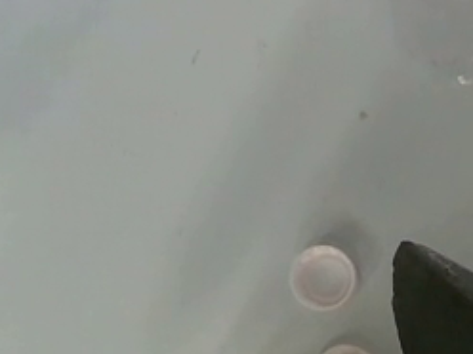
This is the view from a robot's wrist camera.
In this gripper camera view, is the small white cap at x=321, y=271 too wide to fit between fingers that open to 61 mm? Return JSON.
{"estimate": false}
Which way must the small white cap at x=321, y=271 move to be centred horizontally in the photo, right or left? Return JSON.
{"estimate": "left"}
